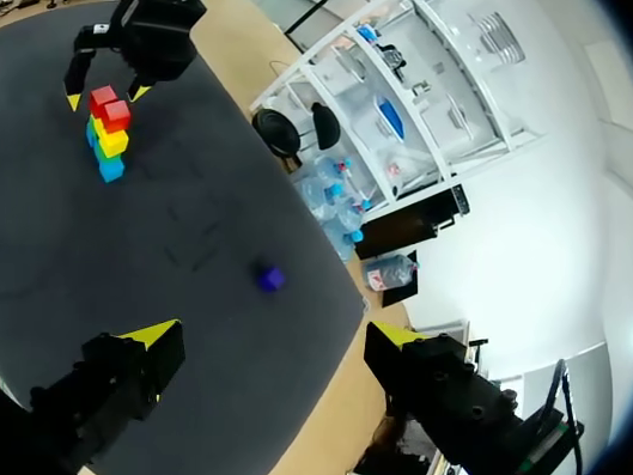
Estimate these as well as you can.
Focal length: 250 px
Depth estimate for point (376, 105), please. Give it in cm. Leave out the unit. 129.3
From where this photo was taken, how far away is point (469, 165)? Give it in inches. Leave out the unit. 60.4
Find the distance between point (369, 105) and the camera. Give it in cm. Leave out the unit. 135.8
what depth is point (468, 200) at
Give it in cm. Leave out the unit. 178.4
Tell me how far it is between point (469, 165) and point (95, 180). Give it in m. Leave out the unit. 1.969
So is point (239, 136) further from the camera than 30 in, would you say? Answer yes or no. No
